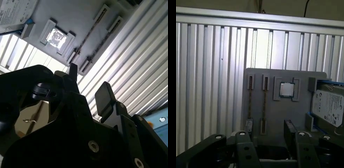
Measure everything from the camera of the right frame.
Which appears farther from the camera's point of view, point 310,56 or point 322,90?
point 310,56

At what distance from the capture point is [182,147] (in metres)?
0.353

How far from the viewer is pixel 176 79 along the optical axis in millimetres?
338

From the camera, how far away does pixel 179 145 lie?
1.165ft

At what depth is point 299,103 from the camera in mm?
347

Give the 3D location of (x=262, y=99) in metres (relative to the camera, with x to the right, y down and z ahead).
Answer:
(0.007, 0.038, 0.342)

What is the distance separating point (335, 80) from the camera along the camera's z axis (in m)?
0.356

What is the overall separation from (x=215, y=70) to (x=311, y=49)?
244 millimetres

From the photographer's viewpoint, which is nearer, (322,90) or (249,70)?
(322,90)

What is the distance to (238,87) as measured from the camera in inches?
13.64

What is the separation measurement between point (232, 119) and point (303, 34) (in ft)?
0.913

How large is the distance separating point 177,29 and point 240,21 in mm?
153

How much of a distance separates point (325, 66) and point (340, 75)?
0.050m

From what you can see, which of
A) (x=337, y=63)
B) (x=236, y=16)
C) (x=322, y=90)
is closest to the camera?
(x=322, y=90)

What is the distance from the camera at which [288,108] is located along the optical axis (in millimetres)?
348

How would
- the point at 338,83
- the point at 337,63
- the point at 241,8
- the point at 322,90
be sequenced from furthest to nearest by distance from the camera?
1. the point at 241,8
2. the point at 337,63
3. the point at 322,90
4. the point at 338,83

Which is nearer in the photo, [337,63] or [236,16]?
[236,16]

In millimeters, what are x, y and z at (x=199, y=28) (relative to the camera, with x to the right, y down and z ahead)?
(-146, -132, 330)

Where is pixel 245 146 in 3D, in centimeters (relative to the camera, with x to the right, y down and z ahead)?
(-1.0, 4.2, 9.1)

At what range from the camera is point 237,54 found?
340 mm

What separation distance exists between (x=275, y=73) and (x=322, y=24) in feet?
0.545

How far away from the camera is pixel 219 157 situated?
10.1 cm

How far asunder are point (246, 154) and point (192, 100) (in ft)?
1.012
